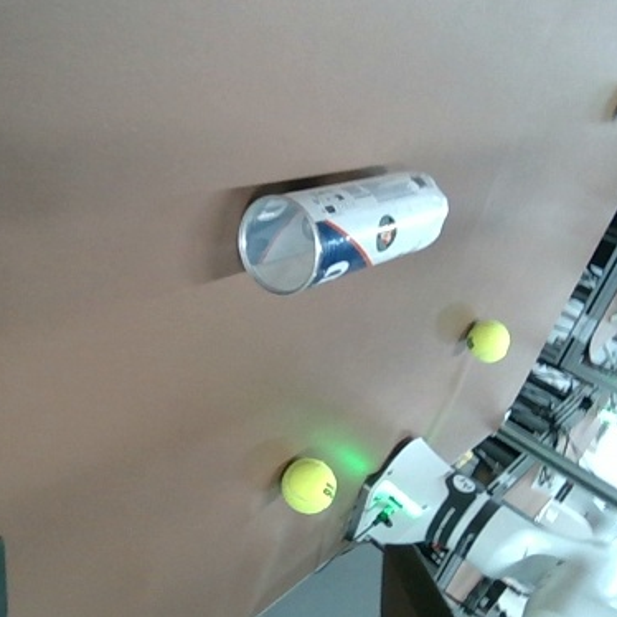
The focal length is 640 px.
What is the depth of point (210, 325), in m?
0.531
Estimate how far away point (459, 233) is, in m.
0.820
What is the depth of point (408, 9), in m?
0.508
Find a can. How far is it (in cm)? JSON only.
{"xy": [343, 231], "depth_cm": 47.7}
